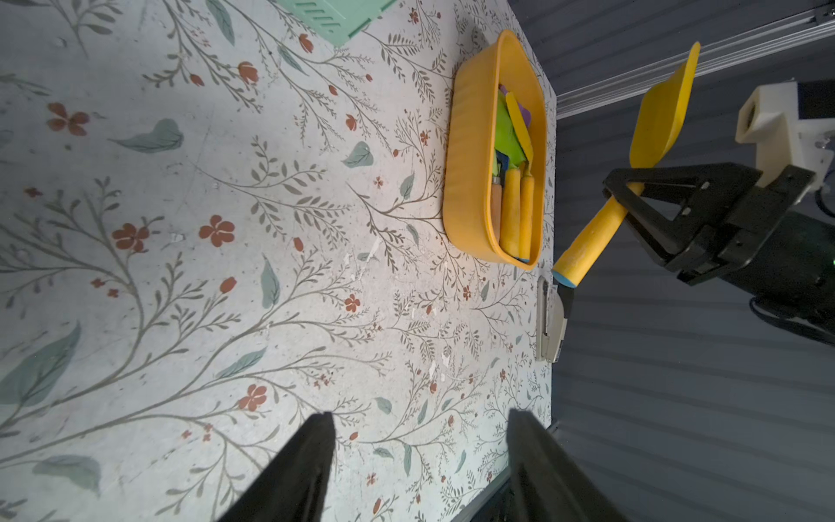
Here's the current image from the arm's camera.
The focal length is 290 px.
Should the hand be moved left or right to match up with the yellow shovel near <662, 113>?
right
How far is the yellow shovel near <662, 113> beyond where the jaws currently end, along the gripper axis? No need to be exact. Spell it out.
two hundred nine millimetres
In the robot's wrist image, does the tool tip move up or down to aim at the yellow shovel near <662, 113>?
up
